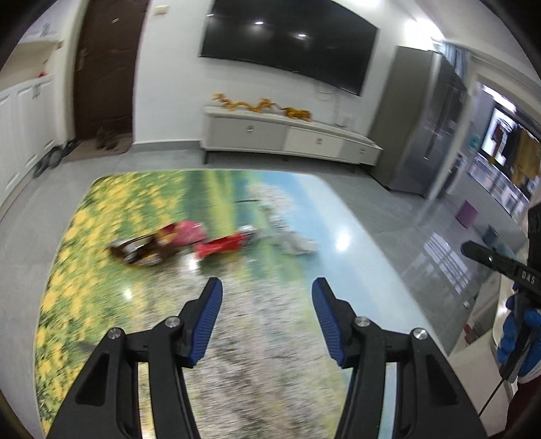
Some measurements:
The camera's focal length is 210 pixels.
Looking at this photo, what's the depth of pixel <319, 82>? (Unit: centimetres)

154.3 centimetres.

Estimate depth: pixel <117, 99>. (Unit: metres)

1.428 metres.

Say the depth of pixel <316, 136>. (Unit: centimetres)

164.8 centimetres.

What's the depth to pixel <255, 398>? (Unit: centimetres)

15.4 centimetres.

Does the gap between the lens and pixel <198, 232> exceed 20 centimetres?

Yes.

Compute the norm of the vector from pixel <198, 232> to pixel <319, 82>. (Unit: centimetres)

194.0 centimetres.

